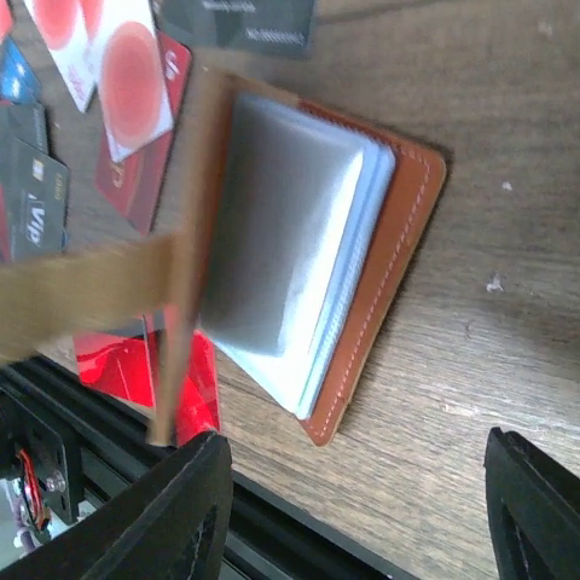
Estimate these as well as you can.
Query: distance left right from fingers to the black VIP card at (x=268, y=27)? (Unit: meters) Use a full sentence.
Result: Measured sideways from the fingers, the position of the black VIP card at (x=268, y=27) is 0.031 meters to the left.
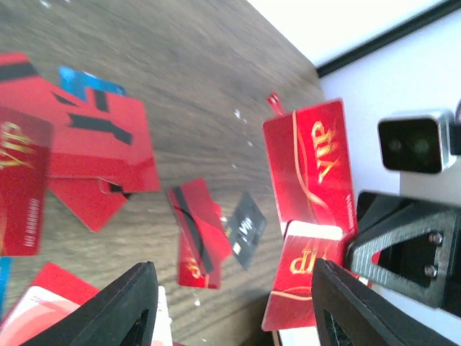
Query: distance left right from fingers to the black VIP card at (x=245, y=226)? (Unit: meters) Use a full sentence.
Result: Measured sideways from the fingers, the position of the black VIP card at (x=245, y=226) is 0.014 meters to the right.
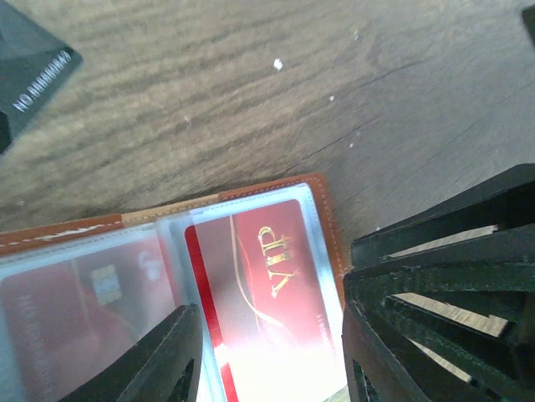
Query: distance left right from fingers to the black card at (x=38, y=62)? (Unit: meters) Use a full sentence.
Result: Measured sideways from the fingers, the position of the black card at (x=38, y=62) is 0.083 meters to the left.
